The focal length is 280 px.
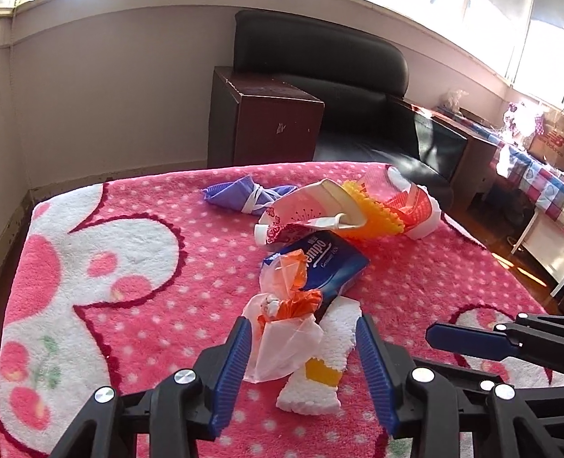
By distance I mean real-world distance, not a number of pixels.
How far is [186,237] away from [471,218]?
5.836 ft

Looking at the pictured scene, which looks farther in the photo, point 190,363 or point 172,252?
point 172,252

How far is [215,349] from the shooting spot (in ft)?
0.312

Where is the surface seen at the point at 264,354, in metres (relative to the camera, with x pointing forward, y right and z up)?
(0.138, -0.010, -0.065)

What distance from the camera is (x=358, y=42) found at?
100.7 cm

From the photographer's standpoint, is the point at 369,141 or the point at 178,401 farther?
the point at 369,141

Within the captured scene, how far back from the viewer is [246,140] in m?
0.566

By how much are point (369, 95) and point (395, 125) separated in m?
0.168

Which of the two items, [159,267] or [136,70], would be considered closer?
[159,267]

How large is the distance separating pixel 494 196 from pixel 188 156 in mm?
2057

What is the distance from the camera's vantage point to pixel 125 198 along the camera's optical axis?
0.912 feet

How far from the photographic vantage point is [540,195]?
99.7 cm

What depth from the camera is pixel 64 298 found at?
0.575 feet

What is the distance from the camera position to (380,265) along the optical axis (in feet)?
0.863

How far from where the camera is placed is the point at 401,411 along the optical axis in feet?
0.200

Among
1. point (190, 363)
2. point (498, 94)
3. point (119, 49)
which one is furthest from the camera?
point (498, 94)

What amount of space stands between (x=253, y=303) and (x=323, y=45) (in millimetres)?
1142

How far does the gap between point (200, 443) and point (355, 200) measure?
0.203 m

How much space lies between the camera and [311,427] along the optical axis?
5.33 inches

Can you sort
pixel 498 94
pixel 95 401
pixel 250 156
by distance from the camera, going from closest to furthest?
pixel 95 401
pixel 250 156
pixel 498 94

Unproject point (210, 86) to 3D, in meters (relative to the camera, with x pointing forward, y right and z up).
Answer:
(1.107, -0.322, 0.623)

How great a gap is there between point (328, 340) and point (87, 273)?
202 millimetres

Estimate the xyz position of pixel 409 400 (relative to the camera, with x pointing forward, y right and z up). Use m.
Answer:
(0.064, 0.036, -0.049)
